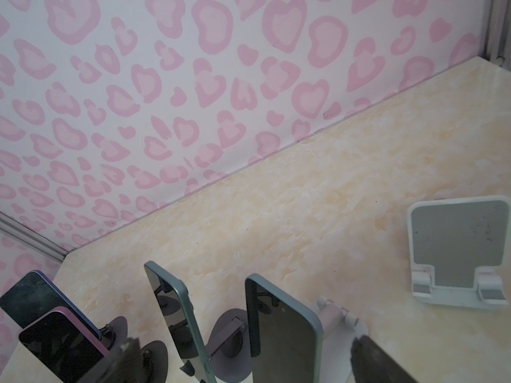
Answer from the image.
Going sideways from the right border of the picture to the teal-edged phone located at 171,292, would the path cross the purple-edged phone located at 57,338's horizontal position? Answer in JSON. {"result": "no"}
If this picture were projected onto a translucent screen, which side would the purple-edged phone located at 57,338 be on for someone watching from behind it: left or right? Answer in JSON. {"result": "right"}
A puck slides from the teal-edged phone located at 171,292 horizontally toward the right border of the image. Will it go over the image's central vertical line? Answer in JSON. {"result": "yes"}
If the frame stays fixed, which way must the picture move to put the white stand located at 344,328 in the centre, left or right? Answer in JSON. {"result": "left"}
